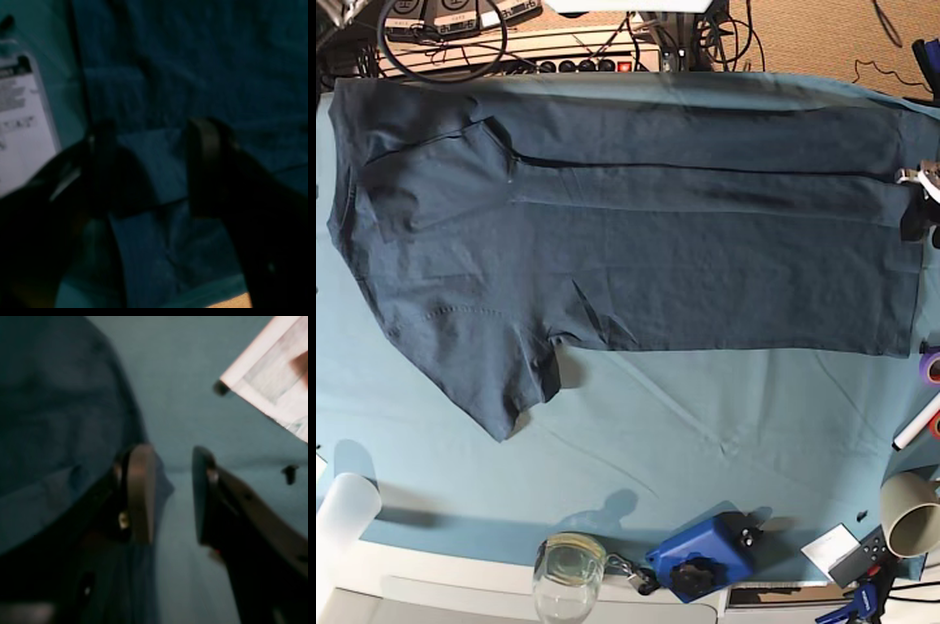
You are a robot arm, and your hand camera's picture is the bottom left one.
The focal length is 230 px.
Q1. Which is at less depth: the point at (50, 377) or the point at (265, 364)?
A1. The point at (265, 364).

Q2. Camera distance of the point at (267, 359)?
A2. 0.19 m.

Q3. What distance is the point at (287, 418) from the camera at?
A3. 0.19 m.

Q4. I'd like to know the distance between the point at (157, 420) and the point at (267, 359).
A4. 0.11 m.

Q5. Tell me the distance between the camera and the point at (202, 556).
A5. 0.19 m.

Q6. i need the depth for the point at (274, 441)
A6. 0.19 m.

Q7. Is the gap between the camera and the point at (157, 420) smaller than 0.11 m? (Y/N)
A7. N.

